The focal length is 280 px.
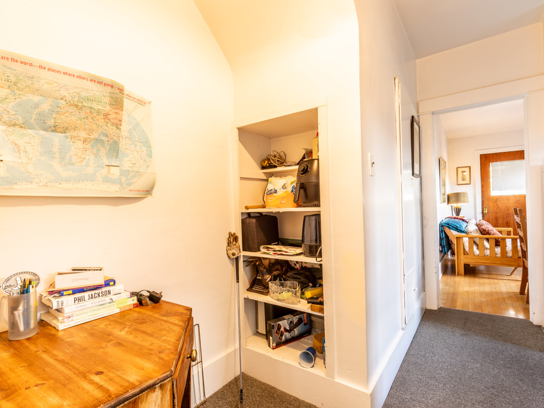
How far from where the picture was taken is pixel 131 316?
3.56 feet

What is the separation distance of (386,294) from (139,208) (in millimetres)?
1616

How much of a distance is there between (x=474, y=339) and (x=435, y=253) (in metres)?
0.95

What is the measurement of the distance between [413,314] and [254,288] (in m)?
1.52

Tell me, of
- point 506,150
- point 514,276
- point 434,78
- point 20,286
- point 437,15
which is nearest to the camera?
point 20,286

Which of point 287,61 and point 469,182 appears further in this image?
point 469,182

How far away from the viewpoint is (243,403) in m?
1.65

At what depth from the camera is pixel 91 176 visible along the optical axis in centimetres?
122

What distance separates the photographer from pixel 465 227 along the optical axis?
15.5ft

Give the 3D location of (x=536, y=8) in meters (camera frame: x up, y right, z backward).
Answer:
(1.62, 2.19, -2.34)

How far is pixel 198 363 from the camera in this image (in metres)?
1.68

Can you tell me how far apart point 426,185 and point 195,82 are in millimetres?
2682

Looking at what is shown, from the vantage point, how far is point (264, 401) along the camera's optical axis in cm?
168

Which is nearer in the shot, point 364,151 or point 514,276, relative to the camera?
point 364,151

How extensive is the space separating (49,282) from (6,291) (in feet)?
0.53

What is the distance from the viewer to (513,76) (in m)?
2.68

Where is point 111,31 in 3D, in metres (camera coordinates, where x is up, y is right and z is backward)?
(0.83, -0.77, -1.33)

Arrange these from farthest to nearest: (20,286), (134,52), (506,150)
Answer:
(506,150), (134,52), (20,286)

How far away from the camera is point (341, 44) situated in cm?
153

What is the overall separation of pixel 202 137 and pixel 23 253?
107 cm

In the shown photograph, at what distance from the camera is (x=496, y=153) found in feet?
21.1

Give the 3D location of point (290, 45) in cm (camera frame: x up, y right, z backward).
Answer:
(97, 11, -171)
